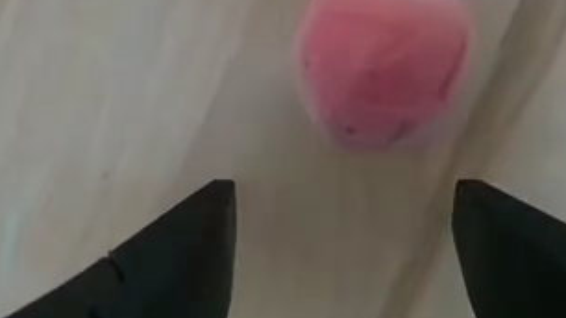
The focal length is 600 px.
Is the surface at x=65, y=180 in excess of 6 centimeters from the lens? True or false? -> true
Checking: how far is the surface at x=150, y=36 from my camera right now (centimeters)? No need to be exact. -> 12 centimeters
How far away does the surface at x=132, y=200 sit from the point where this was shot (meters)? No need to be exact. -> 0.12 meters
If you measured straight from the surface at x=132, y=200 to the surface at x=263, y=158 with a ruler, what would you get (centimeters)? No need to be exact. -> 3 centimeters
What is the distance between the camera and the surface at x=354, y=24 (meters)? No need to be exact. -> 0.09 meters
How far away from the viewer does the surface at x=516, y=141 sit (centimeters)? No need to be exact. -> 11 centimeters
